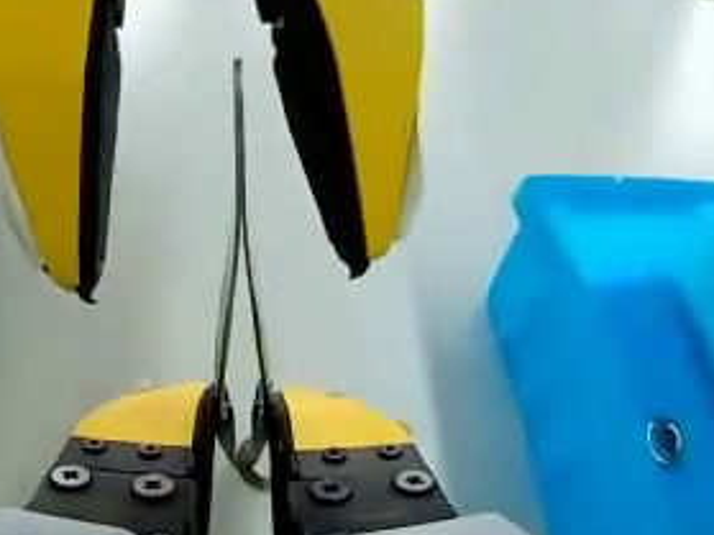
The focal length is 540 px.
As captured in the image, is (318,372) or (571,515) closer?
(571,515)

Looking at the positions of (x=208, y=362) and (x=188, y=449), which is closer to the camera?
(x=188, y=449)

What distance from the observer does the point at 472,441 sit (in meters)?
0.166

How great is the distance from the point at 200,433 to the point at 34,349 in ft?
0.311

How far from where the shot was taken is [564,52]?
391 mm

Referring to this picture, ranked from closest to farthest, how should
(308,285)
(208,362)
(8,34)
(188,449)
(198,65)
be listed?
(8,34), (188,449), (208,362), (308,285), (198,65)

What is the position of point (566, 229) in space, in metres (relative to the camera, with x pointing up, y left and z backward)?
(0.010, -0.076, -0.185)

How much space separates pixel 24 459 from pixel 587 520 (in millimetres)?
155

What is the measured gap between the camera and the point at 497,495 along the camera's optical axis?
154 mm

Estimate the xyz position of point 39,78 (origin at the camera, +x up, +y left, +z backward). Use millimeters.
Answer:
(26, 45, -64)

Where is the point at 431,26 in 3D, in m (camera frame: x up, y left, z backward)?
(0.176, -0.061, -0.375)

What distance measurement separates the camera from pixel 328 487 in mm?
81

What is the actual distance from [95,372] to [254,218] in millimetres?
89

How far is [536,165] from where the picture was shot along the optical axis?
0.898 feet

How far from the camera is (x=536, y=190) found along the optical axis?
0.559 ft

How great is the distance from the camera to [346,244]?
0.090m

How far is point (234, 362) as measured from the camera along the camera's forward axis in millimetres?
169

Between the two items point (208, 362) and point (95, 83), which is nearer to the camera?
point (95, 83)

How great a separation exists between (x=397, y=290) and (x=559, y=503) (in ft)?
0.321

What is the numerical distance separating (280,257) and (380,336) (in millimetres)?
48

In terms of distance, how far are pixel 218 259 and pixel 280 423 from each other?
104 millimetres

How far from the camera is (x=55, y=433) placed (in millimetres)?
137

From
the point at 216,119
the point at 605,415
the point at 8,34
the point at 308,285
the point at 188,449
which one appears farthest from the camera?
the point at 216,119
